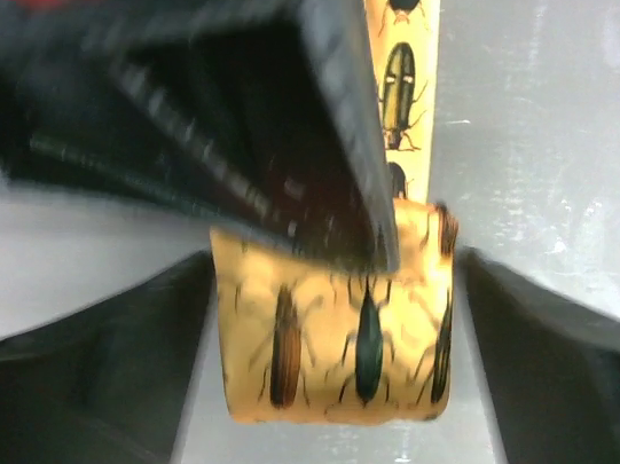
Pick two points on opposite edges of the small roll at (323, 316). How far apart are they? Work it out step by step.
Actual size ≈ 5.5 cm
Edge pixels: (218, 326), (450, 306)
Apparent size = √((450 − 218)² + (326 − 306)²) = 233 px
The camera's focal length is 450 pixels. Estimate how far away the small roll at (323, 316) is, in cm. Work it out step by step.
Distance from the camera = focal length × actual size ÷ apparent size = 450 × 5.5 ÷ 233 = 10.6 cm
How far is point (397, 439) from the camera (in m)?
0.160
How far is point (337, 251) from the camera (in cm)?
9.6
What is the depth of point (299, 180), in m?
0.077
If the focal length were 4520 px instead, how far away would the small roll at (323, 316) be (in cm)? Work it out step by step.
Distance from the camera = focal length × actual size ÷ apparent size = 4520 × 5.5 ÷ 233 = 106.7 cm
